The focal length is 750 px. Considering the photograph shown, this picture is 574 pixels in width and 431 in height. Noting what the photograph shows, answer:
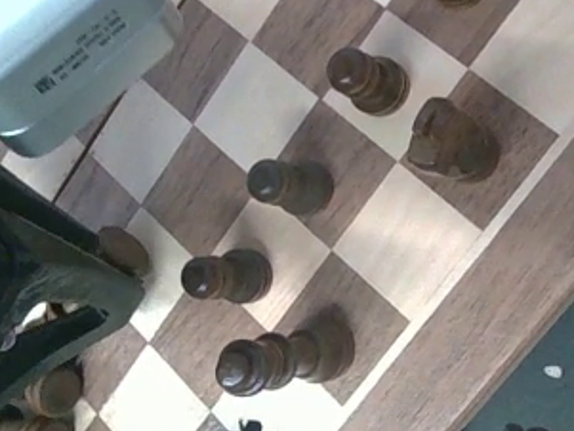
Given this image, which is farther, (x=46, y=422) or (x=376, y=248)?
(x=46, y=422)

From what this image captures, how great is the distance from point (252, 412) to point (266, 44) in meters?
0.106

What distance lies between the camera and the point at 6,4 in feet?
0.397

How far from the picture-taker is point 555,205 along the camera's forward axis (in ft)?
0.583

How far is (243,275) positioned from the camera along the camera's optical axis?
0.204 metres

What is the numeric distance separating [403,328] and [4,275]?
0.099 meters

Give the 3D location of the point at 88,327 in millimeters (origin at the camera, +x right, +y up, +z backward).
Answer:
(-55, -31, -214)

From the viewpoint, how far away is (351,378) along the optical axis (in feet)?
0.661

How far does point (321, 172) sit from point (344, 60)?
0.118ft

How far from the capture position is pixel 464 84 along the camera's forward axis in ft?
0.624

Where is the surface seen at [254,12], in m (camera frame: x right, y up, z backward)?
(-0.009, 0.060, -0.222)

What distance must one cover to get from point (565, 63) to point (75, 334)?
5.81 inches

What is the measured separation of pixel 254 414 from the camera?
0.215m

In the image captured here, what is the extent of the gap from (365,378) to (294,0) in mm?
108

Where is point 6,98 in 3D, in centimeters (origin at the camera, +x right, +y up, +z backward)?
(-4.5, 1.9, -12.6)

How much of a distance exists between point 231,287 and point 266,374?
40 millimetres

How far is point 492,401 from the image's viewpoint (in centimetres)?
20.6

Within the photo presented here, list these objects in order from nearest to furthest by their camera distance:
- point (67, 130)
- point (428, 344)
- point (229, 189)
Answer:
1. point (67, 130)
2. point (428, 344)
3. point (229, 189)

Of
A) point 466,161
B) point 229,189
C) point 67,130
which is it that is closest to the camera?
point 67,130

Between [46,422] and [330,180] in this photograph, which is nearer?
[330,180]

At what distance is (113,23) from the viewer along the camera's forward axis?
0.132m

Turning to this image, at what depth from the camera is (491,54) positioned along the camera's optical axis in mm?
187

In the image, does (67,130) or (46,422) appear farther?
(46,422)
